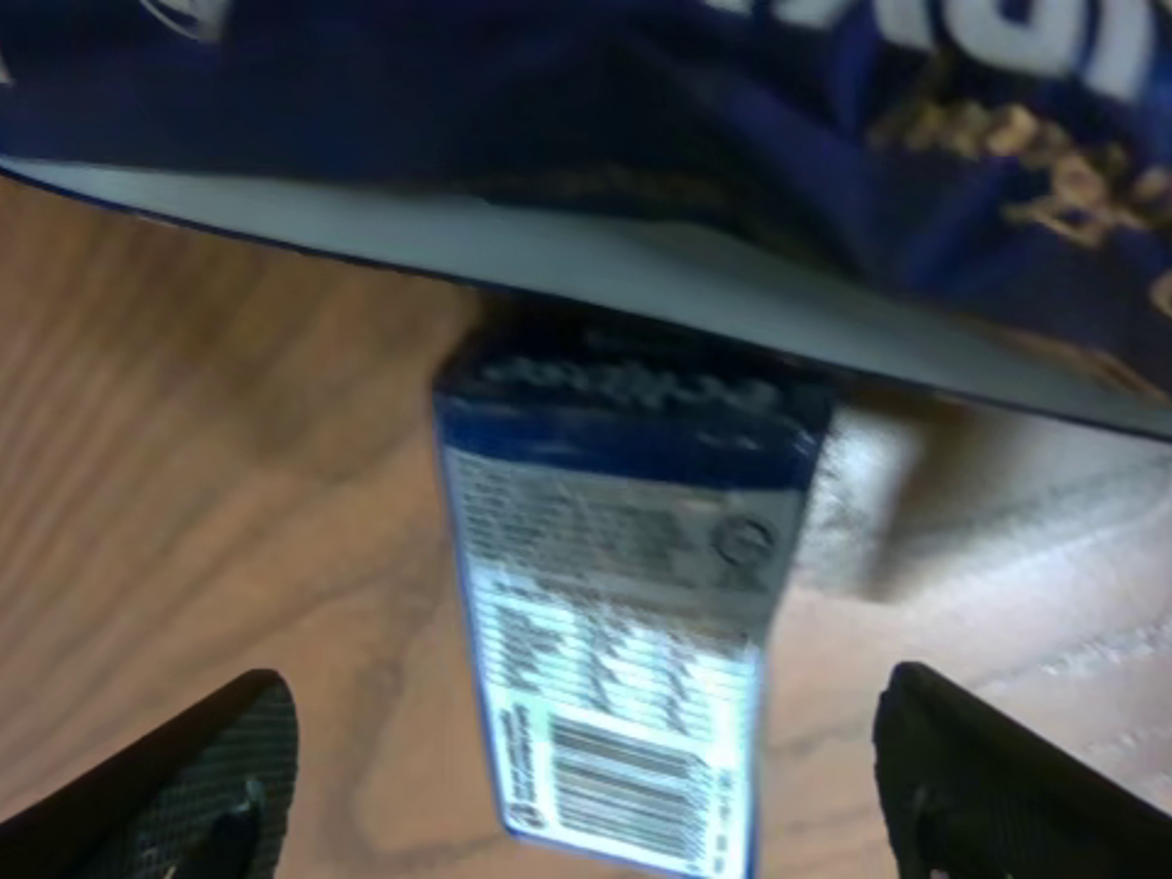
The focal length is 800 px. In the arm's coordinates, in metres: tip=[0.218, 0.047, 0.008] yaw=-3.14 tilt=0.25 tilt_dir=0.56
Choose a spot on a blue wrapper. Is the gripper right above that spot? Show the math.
Blue wrapper: pixel (1073, 167)
Spot straight below the gripper: (580, 725)
Error right in the picture ≈ 0.032 m
Error up in the picture ≈ 0.068 m
Picture right, in the arm's axes = (cos(yaw), sin(yaw)) = (cos(-3.14), sin(-3.14)) = (-1.000, -0.002)
Picture up, in the arm's axes = (-sin(yaw), cos(yaw)) = (0.002, -1.000)
Move = error right × picture right + error up × picture up = 0.032 × (-1.000, -0.002) + 0.068 × (0.002, -1.000) = (-0.032, -0.068) m
New position = tip + move = (0.218, 0.047) + (-0.032, -0.068) = (0.186, -0.021) m
Length of the move = √((-0.032)² + (-0.068)²) = 0.075 m
Lined up (within 0.02 m)? 0.075 ≥ 0.02, so no
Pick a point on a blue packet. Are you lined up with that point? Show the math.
Blue packet: pixel (628, 438)
Spot straight below the gripper: (580, 725)
Error right in the picture ≈ 0.005 m
Error up in the picture ≈ 0.041 m
Picture right, in the arm's axes = (cos(yaw), sin(yaw)) = (cos(-3.14), sin(-3.14)) = (-1.000, -0.002)
Picture up, in the arm's axes = (-sin(yaw), cos(yaw)) = (0.002, -1.000)
Move = error right × picture right + error up × picture up = 0.005 × (-1.000, -0.002) + 0.041 × (0.002, -1.000) = (-0.005, -0.041) m
New position = tip + move = (0.218, 0.047) + (-0.005, -0.041) = (0.213, 0.006) m
Length of the move = √((-0.005)² + (-0.041)²) = 0.041 m
Lined up (within 0.02 m)? 0.041 ≥ 0.02, so no
